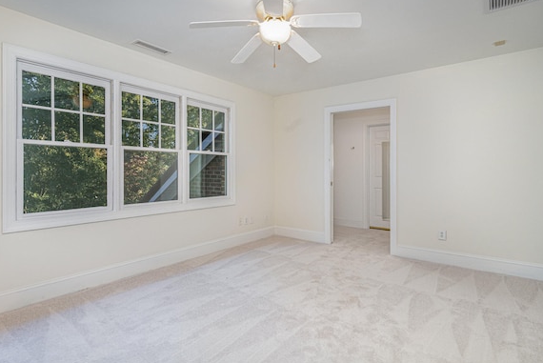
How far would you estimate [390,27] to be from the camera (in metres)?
2.75

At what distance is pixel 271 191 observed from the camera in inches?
214

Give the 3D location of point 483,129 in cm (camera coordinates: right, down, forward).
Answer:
(253, -63, 361)

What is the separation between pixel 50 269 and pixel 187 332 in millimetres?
1532

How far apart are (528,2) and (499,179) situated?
75.9 inches

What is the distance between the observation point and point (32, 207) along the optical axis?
2.62m

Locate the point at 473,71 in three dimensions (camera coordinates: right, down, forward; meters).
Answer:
(2.45, -1.33, 3.63)

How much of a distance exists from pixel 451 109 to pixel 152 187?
3.87 metres

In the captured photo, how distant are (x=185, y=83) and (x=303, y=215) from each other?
9.37ft

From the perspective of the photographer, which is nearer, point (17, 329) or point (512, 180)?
point (17, 329)

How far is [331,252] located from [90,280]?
3.06 m

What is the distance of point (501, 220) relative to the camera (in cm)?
355

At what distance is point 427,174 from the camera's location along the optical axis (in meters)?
4.01

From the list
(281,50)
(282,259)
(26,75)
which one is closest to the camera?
(26,75)

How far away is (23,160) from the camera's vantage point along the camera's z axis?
2.56 metres

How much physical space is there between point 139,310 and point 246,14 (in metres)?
2.70

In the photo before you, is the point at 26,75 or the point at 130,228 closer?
the point at 26,75

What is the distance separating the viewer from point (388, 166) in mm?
6309

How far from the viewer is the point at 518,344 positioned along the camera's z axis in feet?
6.91

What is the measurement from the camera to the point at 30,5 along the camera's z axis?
7.69ft

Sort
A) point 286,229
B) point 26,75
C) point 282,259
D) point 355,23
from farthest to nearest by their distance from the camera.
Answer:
1. point 286,229
2. point 282,259
3. point 26,75
4. point 355,23

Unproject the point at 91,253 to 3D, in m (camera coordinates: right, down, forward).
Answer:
(-1.83, 0.74, 2.98)
